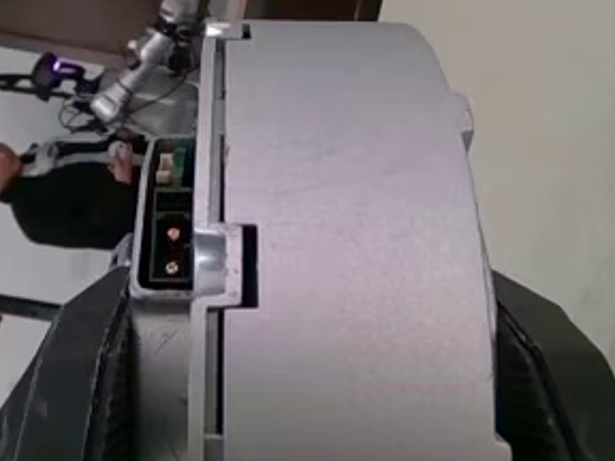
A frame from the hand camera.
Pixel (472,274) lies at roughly 77 mm from the camera.
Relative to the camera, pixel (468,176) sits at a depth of 82 mm.
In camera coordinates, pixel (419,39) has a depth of 95 mm.
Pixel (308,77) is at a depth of 87 mm.
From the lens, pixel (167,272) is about 87 mm away.
